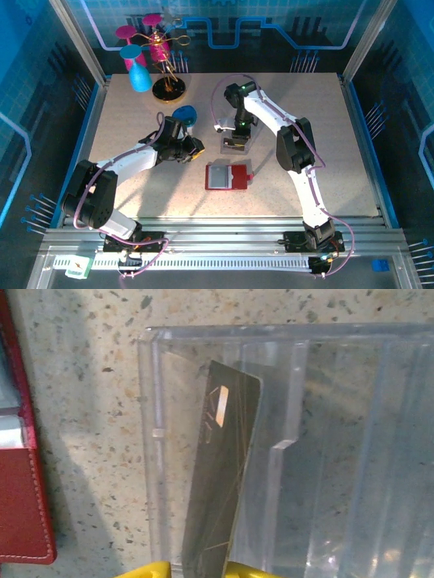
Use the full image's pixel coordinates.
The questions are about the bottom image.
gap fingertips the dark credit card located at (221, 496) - 3 centimeters.
